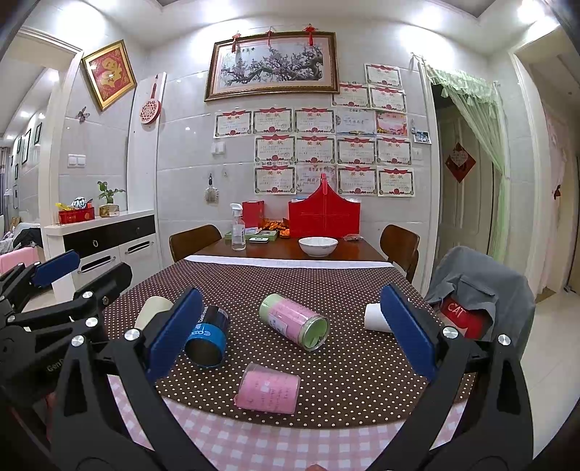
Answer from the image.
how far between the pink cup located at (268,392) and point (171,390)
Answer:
Best guess: 0.16 m.
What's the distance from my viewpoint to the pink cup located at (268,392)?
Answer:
Depth: 0.21 m.
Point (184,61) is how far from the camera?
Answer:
Somewhere near 1.39 m.
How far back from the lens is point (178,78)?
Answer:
Roughly 1.41 m from the viewpoint.
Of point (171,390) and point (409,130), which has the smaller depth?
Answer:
Point (171,390).
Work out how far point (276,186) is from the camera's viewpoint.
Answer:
1.49 m or so.
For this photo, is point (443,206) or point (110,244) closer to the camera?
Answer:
The closer one is point (110,244).
